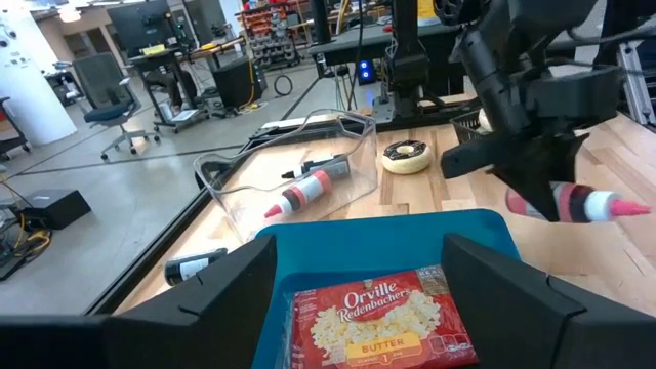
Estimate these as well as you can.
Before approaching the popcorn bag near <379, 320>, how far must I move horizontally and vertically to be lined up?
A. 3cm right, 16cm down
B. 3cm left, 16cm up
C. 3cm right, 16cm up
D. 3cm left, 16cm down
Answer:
A. 3cm right, 16cm down
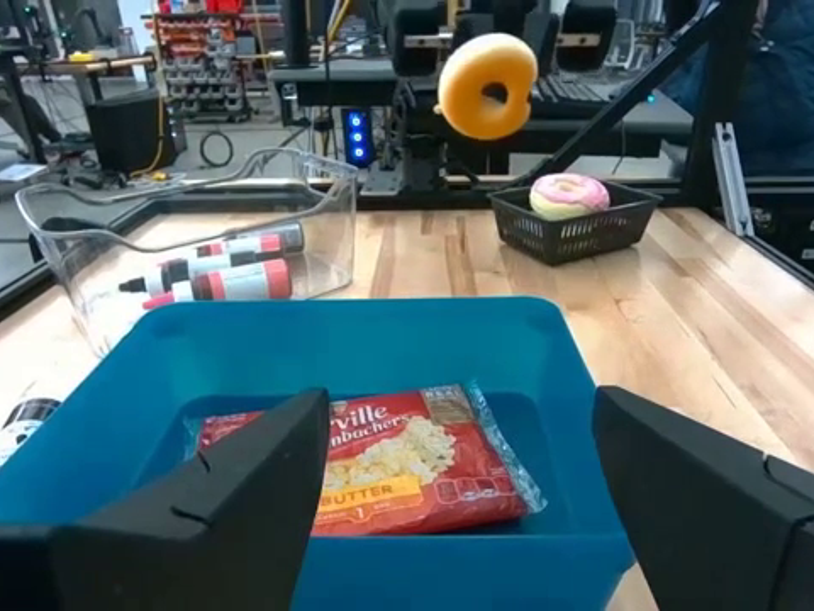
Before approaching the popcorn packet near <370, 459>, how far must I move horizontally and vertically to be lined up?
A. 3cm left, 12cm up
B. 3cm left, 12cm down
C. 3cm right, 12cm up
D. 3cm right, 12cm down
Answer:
B. 3cm left, 12cm down
